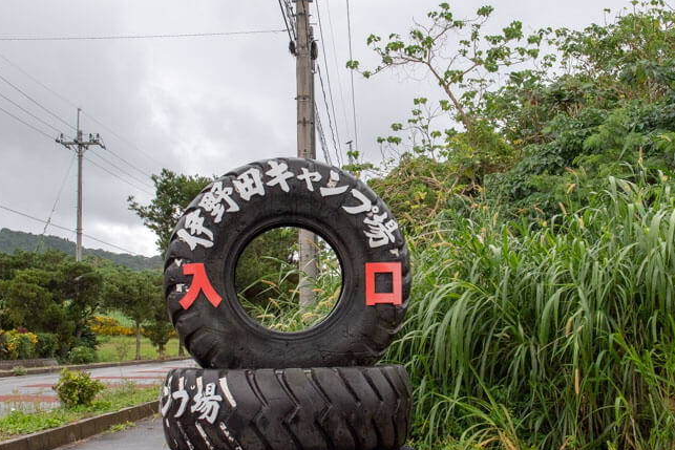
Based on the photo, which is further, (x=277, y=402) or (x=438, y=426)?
(x=438, y=426)

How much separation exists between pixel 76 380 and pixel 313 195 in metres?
8.14

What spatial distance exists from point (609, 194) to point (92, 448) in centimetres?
623

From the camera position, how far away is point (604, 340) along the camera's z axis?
19.3 feet

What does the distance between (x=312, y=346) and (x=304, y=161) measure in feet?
3.49

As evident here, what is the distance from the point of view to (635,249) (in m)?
6.16

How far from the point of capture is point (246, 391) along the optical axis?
4590 mm

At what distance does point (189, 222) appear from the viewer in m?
5.09

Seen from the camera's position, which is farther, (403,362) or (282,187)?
(403,362)

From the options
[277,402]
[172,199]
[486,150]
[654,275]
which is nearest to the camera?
[277,402]

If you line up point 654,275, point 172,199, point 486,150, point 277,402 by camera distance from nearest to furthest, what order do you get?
point 277,402, point 654,275, point 486,150, point 172,199

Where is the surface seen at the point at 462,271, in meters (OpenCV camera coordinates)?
(0.95, 0.35, 6.86)

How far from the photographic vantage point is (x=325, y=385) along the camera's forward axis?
4.60 m

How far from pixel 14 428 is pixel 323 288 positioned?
390cm

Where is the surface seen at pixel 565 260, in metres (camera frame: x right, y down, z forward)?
(1.63, 0.26, 6.42)

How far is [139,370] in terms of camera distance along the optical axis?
30087 mm

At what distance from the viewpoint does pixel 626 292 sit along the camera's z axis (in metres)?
5.94

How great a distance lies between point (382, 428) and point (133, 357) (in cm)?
3905

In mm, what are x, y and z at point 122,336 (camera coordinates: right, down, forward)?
(-13524, 7049, 58643)

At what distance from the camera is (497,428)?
599 centimetres

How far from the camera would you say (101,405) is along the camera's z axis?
13033mm

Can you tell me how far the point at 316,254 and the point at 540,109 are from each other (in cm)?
627

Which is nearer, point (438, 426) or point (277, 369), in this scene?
point (277, 369)
